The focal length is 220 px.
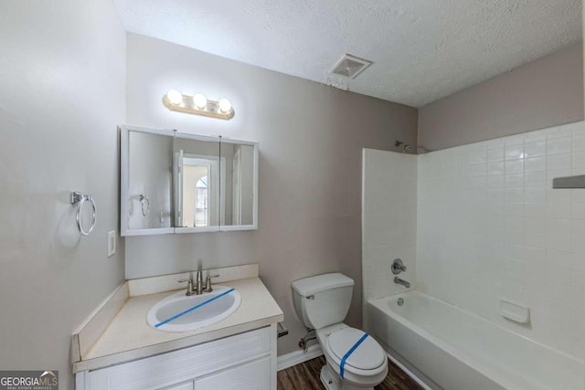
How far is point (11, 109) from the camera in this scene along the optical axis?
1.85 ft

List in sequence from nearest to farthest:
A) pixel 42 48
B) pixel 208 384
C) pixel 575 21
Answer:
1. pixel 42 48
2. pixel 208 384
3. pixel 575 21

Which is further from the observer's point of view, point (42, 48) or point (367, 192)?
point (367, 192)

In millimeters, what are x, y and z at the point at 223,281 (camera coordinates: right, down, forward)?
(-492, 620, 1546)

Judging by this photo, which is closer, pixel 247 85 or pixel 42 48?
pixel 42 48

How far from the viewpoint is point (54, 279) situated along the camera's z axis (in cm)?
72

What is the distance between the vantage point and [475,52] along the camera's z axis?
4.92 feet

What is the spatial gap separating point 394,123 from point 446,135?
0.50 meters

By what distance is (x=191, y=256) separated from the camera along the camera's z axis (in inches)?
58.2

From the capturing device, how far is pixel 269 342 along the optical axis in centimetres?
115

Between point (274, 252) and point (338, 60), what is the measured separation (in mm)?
1532

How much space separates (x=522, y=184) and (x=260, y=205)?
1.95m

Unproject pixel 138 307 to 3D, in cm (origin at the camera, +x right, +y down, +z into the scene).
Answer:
(-86, 63, 122)

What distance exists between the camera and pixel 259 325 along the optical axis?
111 centimetres

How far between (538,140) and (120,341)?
2.73 meters

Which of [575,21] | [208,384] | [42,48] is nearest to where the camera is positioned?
[42,48]

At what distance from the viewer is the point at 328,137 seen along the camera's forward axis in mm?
1933

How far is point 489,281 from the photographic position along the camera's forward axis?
1.75 metres

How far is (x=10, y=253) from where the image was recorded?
21.8 inches

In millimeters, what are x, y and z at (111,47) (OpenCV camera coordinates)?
(-947, -768, 1131)

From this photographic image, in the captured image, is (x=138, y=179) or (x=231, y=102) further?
(x=231, y=102)

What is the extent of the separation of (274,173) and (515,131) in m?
1.88

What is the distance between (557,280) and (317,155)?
72.3 inches
